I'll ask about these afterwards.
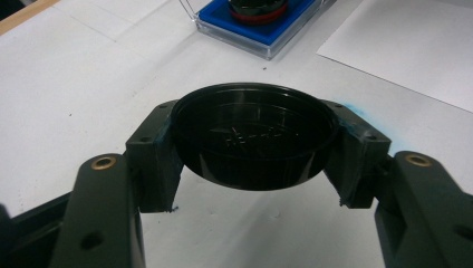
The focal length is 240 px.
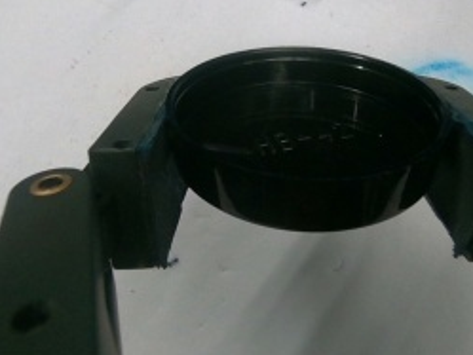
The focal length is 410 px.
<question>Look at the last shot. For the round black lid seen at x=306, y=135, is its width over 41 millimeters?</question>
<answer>yes</answer>
